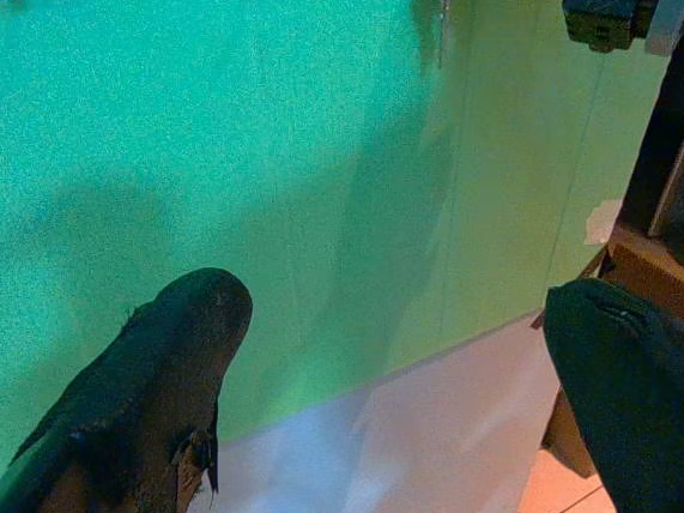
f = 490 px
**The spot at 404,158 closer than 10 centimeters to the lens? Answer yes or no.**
no

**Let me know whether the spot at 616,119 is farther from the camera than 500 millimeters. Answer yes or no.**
no

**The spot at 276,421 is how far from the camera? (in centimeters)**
around 34.7 centimeters

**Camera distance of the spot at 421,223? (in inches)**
around 12.5 inches

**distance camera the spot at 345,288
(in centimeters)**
around 31.3 centimeters

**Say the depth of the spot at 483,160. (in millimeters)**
around 316 millimeters

